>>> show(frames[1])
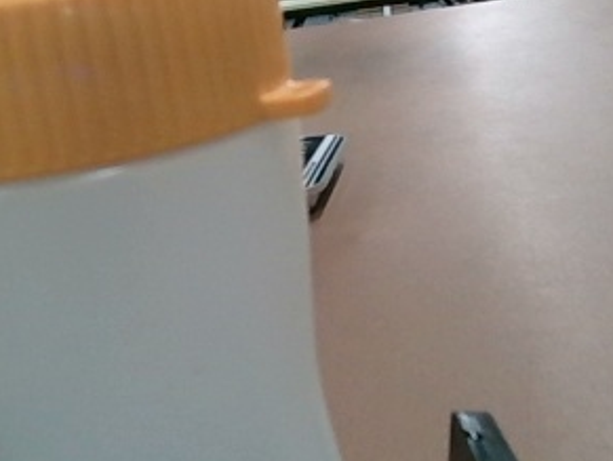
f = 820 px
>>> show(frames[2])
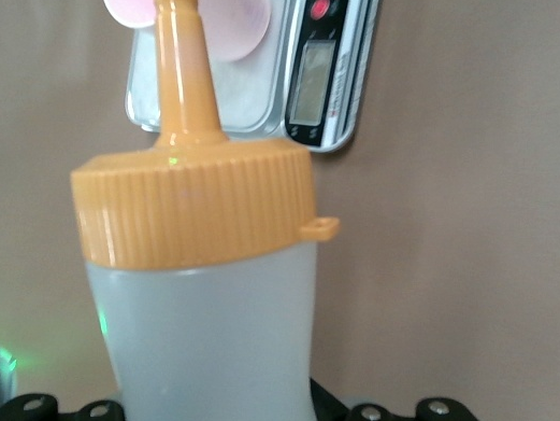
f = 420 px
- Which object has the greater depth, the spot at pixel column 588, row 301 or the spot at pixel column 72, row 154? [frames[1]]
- the spot at pixel column 588, row 301
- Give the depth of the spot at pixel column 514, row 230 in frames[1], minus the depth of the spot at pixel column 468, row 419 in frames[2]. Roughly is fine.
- 34cm
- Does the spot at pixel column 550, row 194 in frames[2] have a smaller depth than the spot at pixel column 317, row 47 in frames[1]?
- yes
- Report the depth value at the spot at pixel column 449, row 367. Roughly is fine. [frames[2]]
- 25cm
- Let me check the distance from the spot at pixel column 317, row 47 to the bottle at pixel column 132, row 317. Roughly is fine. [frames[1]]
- 128cm
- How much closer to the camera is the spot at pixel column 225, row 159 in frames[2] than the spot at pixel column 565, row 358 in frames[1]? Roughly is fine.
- 24cm
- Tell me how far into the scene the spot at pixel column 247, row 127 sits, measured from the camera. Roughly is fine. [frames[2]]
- 29cm
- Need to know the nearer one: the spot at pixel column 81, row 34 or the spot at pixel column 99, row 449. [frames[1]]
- the spot at pixel column 81, row 34
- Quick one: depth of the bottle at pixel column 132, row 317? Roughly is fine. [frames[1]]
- 10cm
